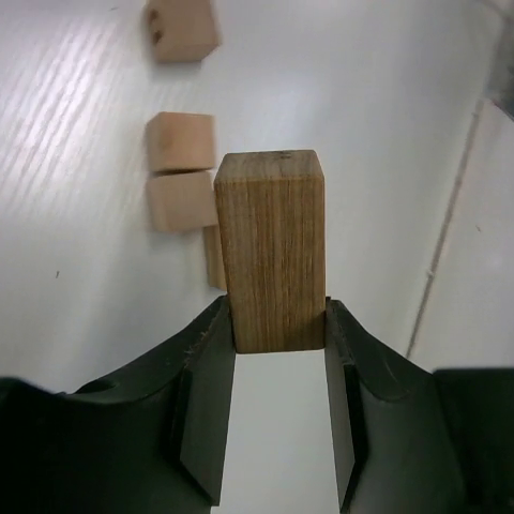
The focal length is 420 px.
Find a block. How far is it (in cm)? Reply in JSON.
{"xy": [268, 192], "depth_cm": 11.3}
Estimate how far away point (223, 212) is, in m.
0.115
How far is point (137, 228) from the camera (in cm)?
24.4
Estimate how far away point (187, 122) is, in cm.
22.7
